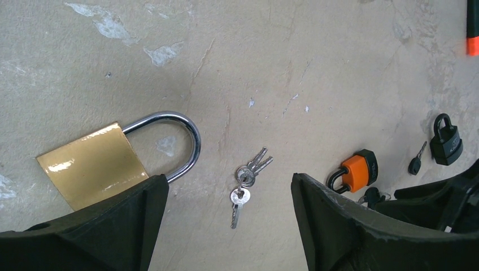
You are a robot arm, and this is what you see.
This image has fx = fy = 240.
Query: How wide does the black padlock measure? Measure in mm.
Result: 50mm.
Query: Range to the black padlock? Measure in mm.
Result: 402mm.
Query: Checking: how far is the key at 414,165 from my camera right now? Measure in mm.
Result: 397mm.
